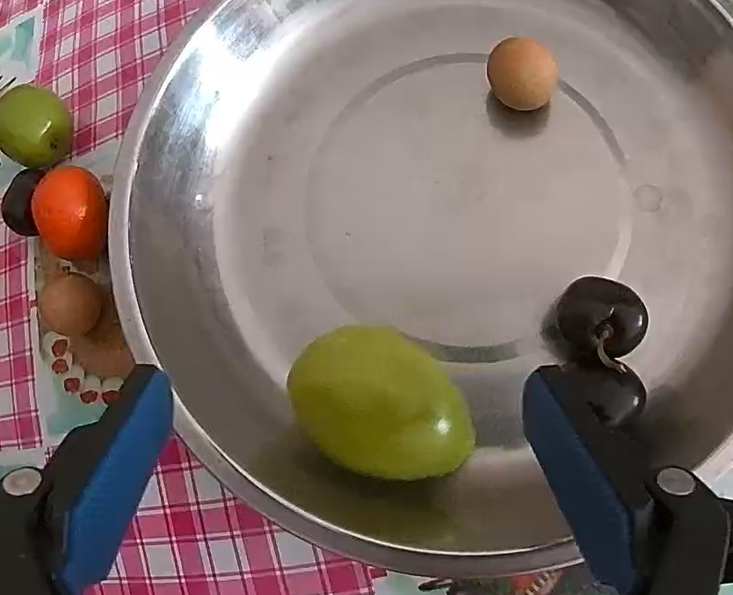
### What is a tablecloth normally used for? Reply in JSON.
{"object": "tablecloth", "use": "covering and protecting a table"}

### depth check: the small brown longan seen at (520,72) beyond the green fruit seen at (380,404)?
yep

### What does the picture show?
A gripper with blue pads is held over a shiny metal dish containing a green fruit, two dark fruits and a small round brown one, with more fruits beside it on a patterned cloth.

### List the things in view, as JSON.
["metal dish", "green fruits", "dark fruits", "round brown fruits", "orange-red fruit", "patterned cloth", "gripper fingers with blue pads"]

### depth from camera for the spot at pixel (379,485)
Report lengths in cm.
About 15.4 centimetres.

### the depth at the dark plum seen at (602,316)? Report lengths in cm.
Depth: 14.4 centimetres.

